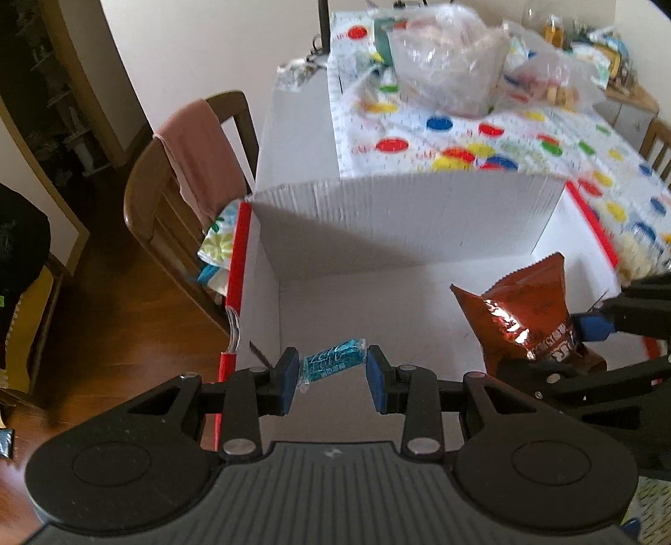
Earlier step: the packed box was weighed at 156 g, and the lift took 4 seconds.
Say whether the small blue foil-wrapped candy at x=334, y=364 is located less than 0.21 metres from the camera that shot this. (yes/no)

Yes

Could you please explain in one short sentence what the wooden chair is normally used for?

It is normally used for sitting on.

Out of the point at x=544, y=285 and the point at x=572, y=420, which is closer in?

Should be the point at x=572, y=420.

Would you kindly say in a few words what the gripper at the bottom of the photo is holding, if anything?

A small teal wrapped item

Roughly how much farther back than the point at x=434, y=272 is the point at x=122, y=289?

Something like 1.004 metres.

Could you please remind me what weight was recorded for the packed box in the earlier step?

156 g

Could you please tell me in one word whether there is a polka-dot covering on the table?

Yes

